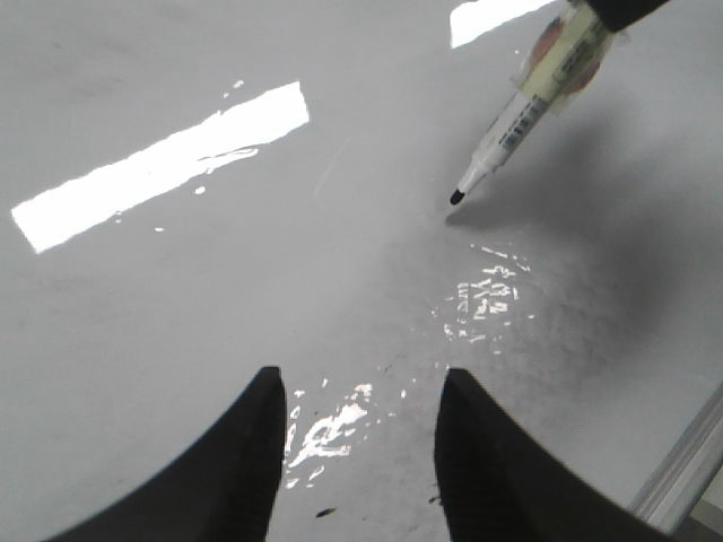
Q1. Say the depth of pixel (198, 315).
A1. Approx. 0.207 m.

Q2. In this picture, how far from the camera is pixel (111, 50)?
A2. Approx. 0.234 m.

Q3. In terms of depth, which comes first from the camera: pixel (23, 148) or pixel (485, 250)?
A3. Pixel (23, 148).

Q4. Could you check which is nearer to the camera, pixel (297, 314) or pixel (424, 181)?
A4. Pixel (297, 314).

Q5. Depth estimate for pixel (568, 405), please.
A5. Approx. 0.249 m.

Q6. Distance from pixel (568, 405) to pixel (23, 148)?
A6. Approx. 0.245 m.

